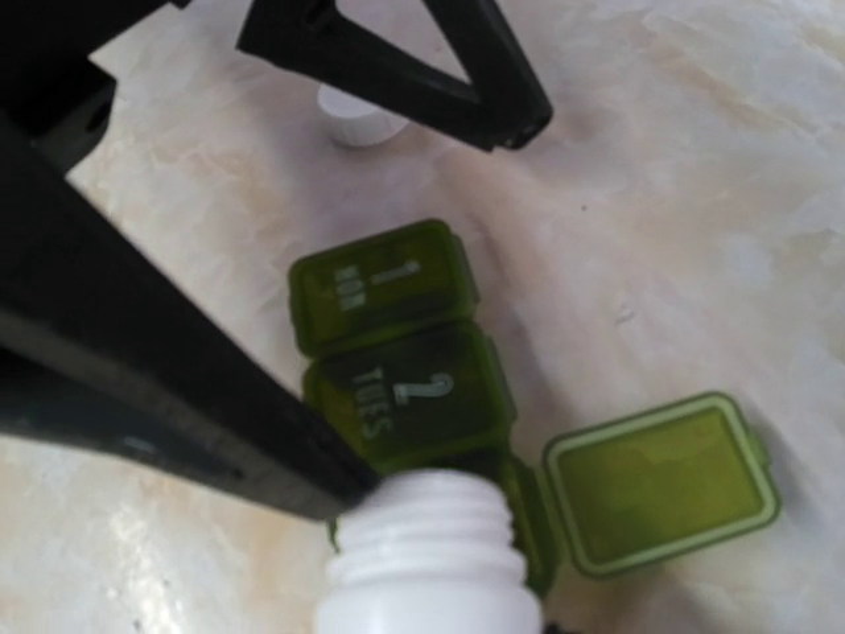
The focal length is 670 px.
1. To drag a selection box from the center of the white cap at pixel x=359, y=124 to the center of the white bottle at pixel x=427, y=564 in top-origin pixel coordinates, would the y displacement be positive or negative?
positive
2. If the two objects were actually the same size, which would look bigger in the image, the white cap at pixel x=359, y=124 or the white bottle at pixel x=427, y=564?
the white bottle
